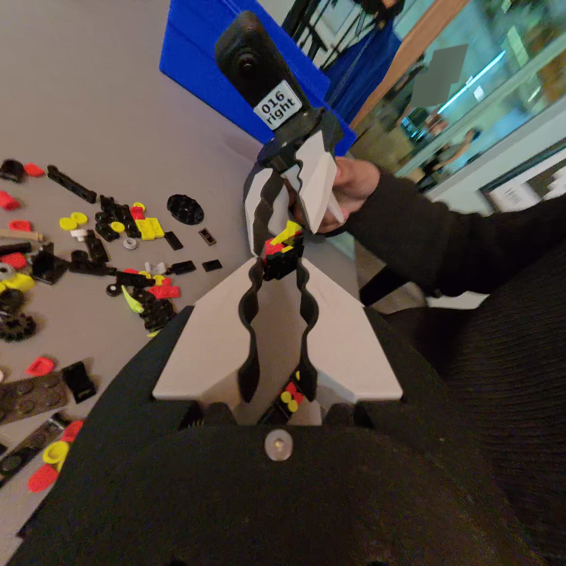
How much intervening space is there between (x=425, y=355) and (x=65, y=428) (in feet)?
0.980

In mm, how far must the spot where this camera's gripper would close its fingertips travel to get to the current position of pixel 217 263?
78

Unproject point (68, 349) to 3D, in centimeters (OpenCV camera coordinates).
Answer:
(-10.9, 3.4, 12.1)

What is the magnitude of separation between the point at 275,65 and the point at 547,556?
38.6cm

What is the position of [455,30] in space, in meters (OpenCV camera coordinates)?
(2.938, -4.298, 4.043)

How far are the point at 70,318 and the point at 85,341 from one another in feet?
0.049

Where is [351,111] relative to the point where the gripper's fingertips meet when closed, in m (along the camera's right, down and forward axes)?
(0.531, -1.310, 1.678)

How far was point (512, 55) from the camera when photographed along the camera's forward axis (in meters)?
3.602

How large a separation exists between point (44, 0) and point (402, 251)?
0.476 m

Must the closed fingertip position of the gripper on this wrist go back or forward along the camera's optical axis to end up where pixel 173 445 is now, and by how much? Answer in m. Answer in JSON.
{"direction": "back", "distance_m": 0.103}

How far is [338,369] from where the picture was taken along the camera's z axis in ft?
0.231

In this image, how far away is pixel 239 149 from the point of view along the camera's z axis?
0.330m

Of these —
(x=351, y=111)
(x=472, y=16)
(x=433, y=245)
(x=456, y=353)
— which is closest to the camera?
(x=456, y=353)

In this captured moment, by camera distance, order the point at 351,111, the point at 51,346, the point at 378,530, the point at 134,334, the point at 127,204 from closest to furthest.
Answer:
the point at 378,530 → the point at 51,346 → the point at 134,334 → the point at 127,204 → the point at 351,111

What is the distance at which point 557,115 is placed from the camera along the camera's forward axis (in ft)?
6.799

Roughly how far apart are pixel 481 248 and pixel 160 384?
16.29 inches

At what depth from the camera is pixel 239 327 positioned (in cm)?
8.4

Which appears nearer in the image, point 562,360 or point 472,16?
point 562,360

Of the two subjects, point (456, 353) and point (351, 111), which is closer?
point (456, 353)

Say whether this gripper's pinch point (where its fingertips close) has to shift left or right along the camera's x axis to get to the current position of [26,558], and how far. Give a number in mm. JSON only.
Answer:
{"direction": "left", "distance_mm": 42}

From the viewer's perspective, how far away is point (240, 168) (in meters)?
0.308

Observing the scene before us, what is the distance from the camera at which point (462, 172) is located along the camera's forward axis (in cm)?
262.0

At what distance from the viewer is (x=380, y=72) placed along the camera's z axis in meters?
1.696

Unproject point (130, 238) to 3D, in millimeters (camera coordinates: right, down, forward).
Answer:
(-105, -31, 164)

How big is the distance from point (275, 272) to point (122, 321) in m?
0.096

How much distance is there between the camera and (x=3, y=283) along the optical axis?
115mm

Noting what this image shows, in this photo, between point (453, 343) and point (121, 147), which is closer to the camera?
point (121, 147)
